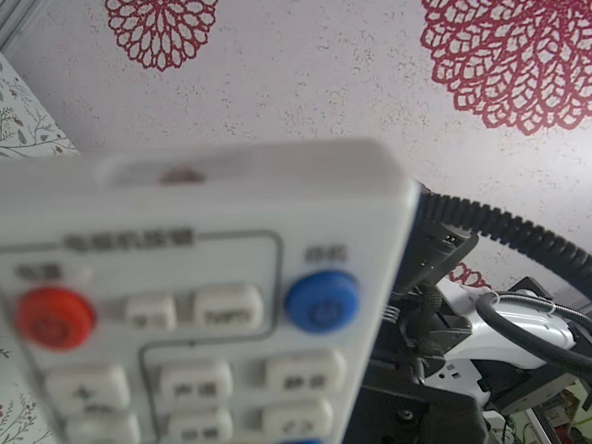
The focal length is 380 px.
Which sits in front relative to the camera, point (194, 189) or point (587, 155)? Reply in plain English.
Of point (194, 189) and point (587, 155), the shallower in depth is point (194, 189).
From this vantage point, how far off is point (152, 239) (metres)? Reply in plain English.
The distance between the lens and point (152, 239) is 0.041 meters.
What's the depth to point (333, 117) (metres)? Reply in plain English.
The distance between the lens and point (333, 117) is 0.722 meters.
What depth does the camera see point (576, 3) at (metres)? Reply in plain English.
Seen from the camera, point (576, 3) lies at a depth of 0.689 meters.
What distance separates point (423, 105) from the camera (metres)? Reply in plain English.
Point (423, 105) appears at a camera distance of 0.721 meters.
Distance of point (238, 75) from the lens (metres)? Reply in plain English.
In this image, the depth of point (238, 75) is roughly 0.703 meters.
